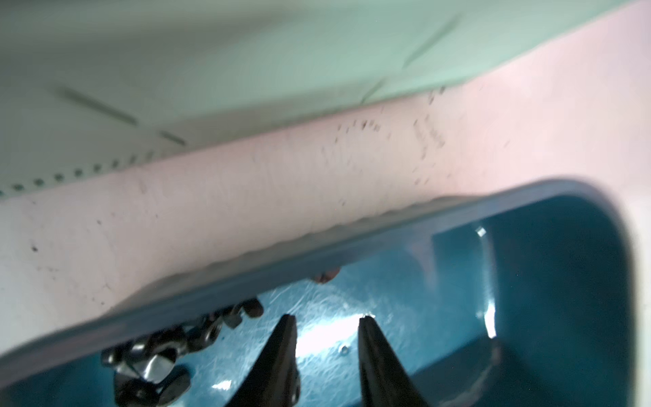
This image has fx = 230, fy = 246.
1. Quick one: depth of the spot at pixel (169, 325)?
5.3 cm
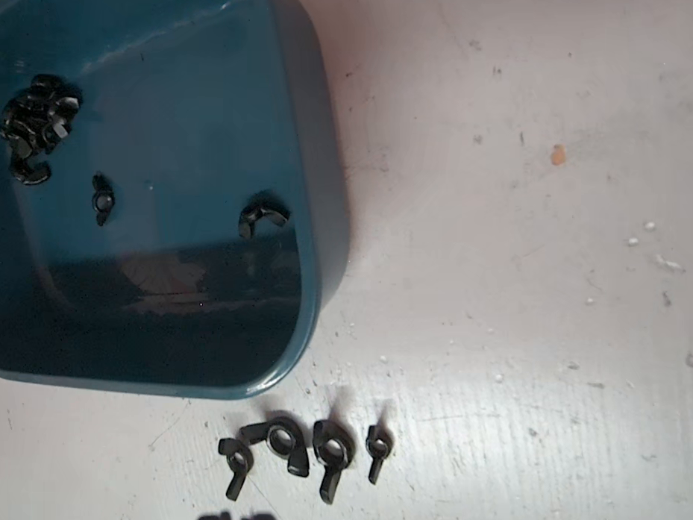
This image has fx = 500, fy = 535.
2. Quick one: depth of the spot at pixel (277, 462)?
27.5 cm
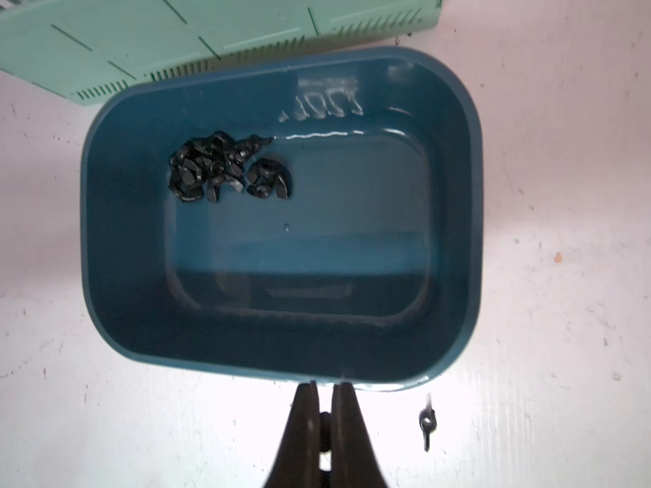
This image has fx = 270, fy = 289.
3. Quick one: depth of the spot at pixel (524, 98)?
18.2 cm
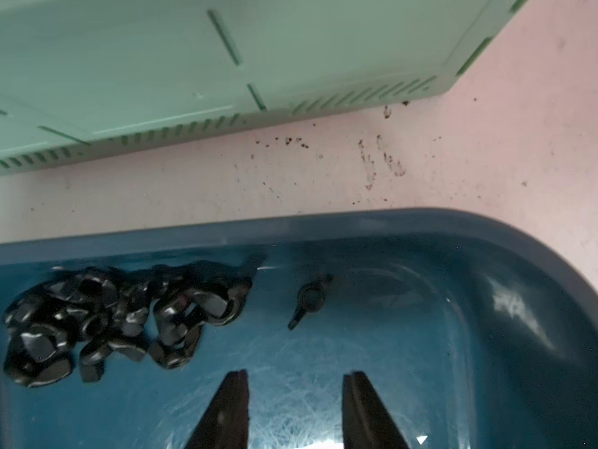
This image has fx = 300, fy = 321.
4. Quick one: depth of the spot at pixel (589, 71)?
13.1 cm
